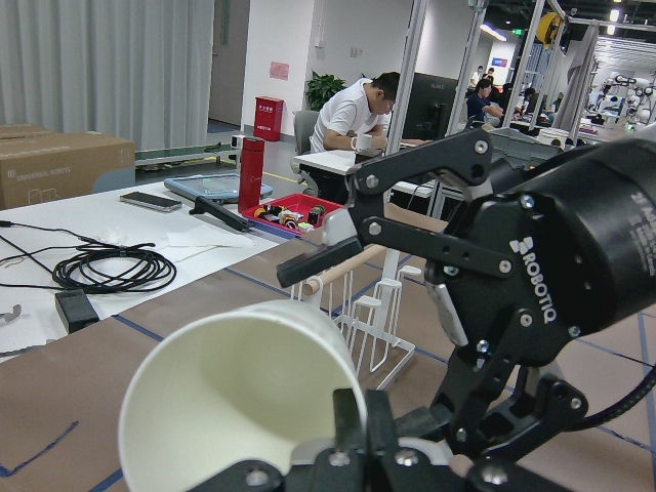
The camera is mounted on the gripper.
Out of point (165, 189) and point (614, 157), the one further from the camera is point (165, 189).
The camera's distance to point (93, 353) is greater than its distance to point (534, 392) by 39.7 centimetres.
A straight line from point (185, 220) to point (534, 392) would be 119.4 centimetres long.
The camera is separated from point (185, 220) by 129.8 centimetres.
